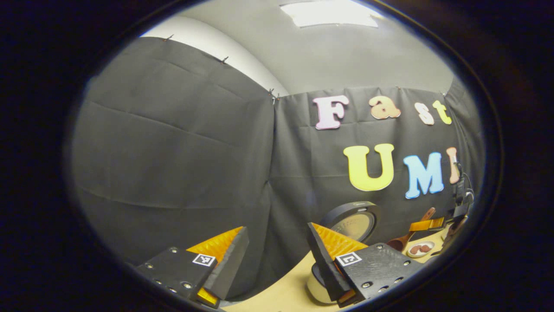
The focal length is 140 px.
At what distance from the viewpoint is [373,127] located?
32.06 inches

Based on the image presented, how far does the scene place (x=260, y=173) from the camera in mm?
976

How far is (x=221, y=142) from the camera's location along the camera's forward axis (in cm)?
74.8

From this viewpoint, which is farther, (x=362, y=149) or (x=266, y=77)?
(x=266, y=77)

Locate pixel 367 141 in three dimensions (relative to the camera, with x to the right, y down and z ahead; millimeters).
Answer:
(631, -126, 811)

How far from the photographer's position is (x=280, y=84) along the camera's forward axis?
273.0cm

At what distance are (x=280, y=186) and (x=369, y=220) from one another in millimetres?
695

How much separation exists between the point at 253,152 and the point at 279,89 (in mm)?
2302

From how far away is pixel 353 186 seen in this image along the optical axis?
76.0 centimetres

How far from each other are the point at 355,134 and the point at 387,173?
0.39 m

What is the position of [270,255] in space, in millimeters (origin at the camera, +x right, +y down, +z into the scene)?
(-48, 894, 842)

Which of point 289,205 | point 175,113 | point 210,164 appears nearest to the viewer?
point 175,113

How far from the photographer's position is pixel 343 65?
1.79 metres

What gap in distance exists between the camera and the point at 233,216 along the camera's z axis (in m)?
0.71

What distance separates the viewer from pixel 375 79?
179.0 centimetres

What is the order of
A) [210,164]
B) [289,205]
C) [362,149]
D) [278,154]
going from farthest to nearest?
[278,154] → [289,205] → [362,149] → [210,164]

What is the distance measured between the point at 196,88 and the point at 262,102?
68.9 centimetres

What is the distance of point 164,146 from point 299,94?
126.1 centimetres

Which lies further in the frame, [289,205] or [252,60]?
[252,60]

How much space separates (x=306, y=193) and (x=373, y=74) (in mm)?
2763

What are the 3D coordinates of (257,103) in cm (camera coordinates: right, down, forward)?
(-17.0, -53.7, 111.8)

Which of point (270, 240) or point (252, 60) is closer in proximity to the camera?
point (270, 240)

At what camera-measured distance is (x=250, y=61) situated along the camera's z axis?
72.64 inches
